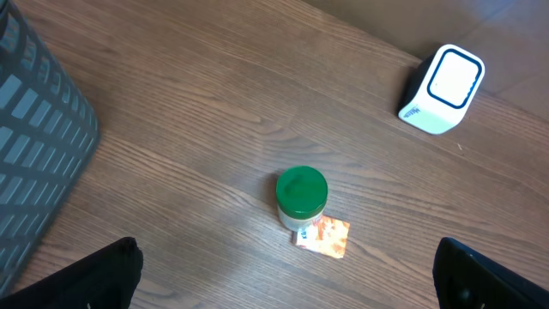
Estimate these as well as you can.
Is the orange packet under 10cm across?

yep

Along the camera's axes, how far is it from the orange packet @ (x=321, y=239) to the green-lidded jar @ (x=302, y=184) in each of left/right, up/down and forward/back?

left: 3.2cm, then up: 8.4cm, then back: 4.9cm

With the gripper camera view in mind, would the green-lidded jar be wider than 4cm?

yep

